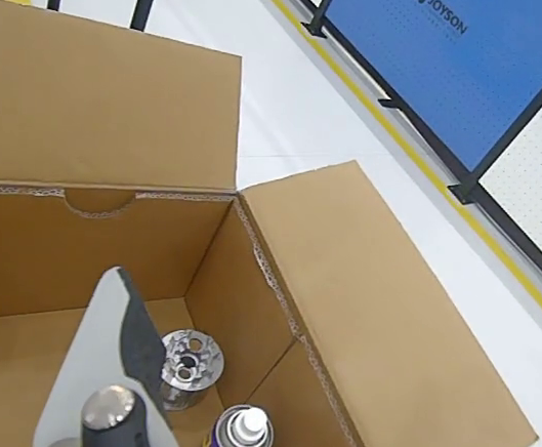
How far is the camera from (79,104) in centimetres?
39.8

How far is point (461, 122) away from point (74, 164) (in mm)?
2424

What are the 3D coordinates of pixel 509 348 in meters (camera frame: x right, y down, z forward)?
(0.866, 0.498, 1.731)

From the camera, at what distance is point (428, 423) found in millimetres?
335

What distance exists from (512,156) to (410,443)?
232.0cm

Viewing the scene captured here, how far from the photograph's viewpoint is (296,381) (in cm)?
38.5

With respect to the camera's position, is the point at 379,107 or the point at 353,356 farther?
the point at 379,107

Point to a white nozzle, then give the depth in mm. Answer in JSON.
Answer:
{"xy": [251, 427], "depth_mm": 358}

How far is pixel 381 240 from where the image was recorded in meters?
0.428

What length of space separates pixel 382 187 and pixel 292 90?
0.647 metres

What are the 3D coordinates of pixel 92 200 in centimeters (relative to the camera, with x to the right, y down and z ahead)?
(-13.5, -1.4, 41.7)

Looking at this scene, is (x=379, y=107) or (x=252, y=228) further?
(x=379, y=107)

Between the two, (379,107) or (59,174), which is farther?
(379,107)

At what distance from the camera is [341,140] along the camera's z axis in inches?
87.86

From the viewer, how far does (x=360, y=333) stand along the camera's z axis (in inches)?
14.83

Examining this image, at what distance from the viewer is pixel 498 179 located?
2400 millimetres

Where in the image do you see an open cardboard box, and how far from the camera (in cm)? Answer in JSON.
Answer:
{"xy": [64, 103], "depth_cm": 39.2}

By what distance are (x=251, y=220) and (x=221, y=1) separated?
2.517 m

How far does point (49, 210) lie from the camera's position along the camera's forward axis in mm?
407
